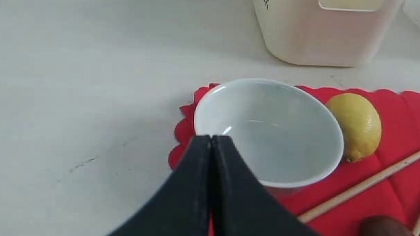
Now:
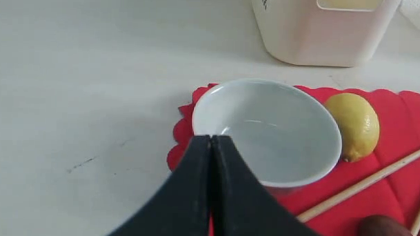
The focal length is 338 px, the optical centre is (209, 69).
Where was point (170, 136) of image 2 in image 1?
[172, 137]
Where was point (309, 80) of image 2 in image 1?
[311, 80]
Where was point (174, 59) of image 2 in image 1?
[176, 59]
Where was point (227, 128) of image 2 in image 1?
[229, 128]
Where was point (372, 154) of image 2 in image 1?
[373, 154]
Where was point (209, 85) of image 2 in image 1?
[210, 85]
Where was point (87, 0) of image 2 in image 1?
[89, 0]
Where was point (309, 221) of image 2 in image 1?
[310, 222]
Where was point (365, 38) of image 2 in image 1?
[366, 38]
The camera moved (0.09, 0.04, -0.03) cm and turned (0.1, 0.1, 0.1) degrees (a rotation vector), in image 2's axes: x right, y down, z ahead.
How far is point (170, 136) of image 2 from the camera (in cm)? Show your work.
In image 1: (172, 137)
Lens distortion: small
Without the rotation = (172, 137) rotated by (-0.1, -0.1, -0.1) degrees = (172, 138)
Disparity in x = 172 − 170 = 2 px, too small to triangulate
Depth by eye ≈ 34.1 cm
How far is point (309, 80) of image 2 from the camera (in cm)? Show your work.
In image 1: (311, 80)
Lens distortion: small
Without the rotation = (311, 80) rotated by (-0.1, -0.1, -0.1) degrees = (310, 80)
Disparity in x = 310 − 309 = 1 px, too small to triangulate
Depth by eye ≈ 43.5 cm
